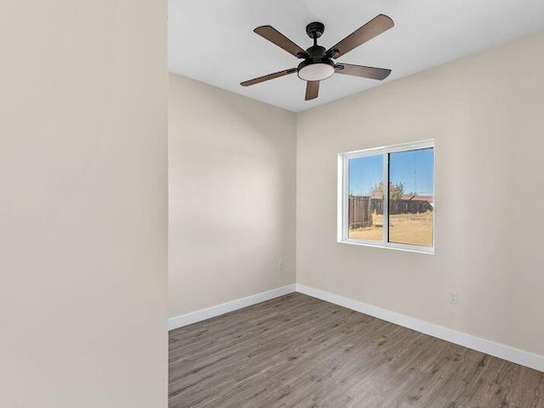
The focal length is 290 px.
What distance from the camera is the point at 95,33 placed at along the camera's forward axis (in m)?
0.72

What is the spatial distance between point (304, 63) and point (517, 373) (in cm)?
290

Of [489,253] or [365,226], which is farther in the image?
[365,226]

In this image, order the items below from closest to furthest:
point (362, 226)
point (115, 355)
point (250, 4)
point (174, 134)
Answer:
1. point (115, 355)
2. point (250, 4)
3. point (174, 134)
4. point (362, 226)

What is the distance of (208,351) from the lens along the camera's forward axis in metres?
2.62

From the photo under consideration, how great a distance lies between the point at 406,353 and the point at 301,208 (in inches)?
89.5

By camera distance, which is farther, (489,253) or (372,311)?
(372,311)

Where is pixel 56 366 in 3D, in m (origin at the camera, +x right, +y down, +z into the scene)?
(-0.50, 0.38, 0.69)

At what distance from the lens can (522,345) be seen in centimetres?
232

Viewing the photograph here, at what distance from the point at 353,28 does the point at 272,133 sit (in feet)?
6.26

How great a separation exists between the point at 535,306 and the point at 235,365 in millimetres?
2464

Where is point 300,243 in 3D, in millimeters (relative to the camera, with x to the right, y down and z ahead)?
(422, 586, 4275)

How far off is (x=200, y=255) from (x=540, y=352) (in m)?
3.18

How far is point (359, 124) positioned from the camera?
139 inches

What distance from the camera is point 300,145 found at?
14.0ft

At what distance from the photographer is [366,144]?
136 inches

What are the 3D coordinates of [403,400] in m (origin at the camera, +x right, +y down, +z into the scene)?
(0.89, 1.32, 1.93)

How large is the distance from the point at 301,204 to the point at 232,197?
1.13 metres

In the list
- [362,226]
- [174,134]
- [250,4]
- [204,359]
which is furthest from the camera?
[362,226]

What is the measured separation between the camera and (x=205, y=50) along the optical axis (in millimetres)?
2640

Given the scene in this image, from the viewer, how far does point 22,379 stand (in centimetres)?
65

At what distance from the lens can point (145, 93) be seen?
0.80 meters

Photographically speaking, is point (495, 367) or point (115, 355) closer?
point (115, 355)
